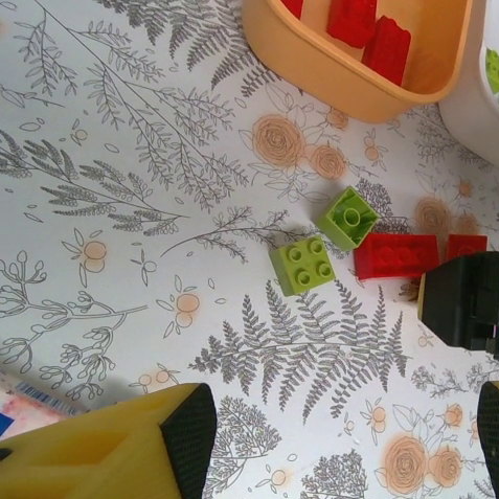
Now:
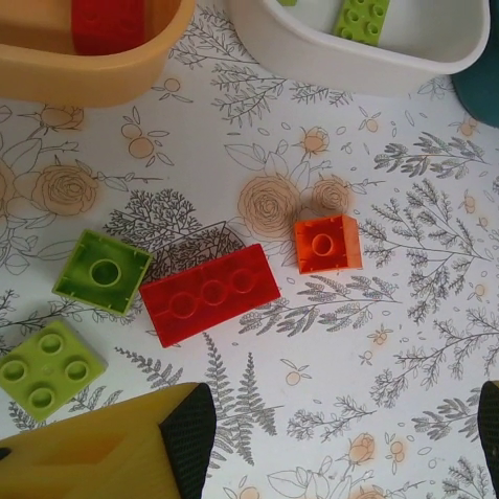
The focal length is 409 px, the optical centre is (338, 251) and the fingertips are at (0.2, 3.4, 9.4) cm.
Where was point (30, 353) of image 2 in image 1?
[303, 248]
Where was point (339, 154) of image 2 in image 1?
[477, 202]
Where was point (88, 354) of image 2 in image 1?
[329, 263]
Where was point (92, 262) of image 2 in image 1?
[347, 207]
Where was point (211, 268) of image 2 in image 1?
[405, 240]
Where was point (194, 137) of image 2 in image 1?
[400, 159]
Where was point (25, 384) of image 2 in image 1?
[296, 266]
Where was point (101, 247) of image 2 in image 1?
[354, 201]
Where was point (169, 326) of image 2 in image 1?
[376, 266]
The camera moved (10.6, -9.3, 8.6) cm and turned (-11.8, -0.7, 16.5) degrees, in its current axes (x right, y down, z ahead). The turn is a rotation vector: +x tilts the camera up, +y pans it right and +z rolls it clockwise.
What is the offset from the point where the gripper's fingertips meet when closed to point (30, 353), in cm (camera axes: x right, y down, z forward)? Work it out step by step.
In image 1: (303, 248)
Lens distortion: small
Corrected for the turn = (303, 248) rotated by (11.8, 0.7, -16.5) degrees = (296, 173)
Disparity in x = 296 - 30 = 266 px
Pixels from centre = 296 - 338 = -42 px
Depth = (focal length · move right - pixels from centre · move ahead) / disparity = (409 · 10.6 - (-42) · 8.6) / 266 = (4335.4 - (-361.2)) / 266 = 4696.6 / 266 = 17.7 cm
Right of the camera ≈ -13.5 cm
Down from the camera ≈ 4.4 cm
From the fingertips = (right, down, depth) - fingertips = (-13.5, 4.4, 17.7) - (0.2, 3.4, 9.4) = (-13.7, 1.0, 8.3) cm
Is that point where the fingertips would close? no
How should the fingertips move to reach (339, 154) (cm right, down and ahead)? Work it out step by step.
In image 1: (477, 202)
Lens distortion: small
Corrected for the turn = (477, 202) rotated by (11.8, 0.7, -16.5) degrees = (457, 72)
Disparity in x = 457 - 339 = 118 px
Pixels from centre = 457 - 338 = 119 px
Depth = (focal length · move right - pixels from centre · move ahead) / disparity = (409 · 10.6 - 119 · 8.6) / 118 = (4335.4 - 1023.4) / 118 = 3312 / 118 = 28.1 cm
Right of the camera = (x - centre x) · depth / focal length = (339 - 338) · 28.1 / 409 = 0.1 cm
Down from the camera = (y - centre y) · depth / focal length = (154 - 251) · 28.1 / 409 = -6.7 cm
From the fingertips = (right, down, depth) - fingertips = (0.1, -6.7, 28.1) - (0.2, 3.4, 9.4) = (-0.1, -10.1, 18.7) cm
Is that point where the fingertips would close? no
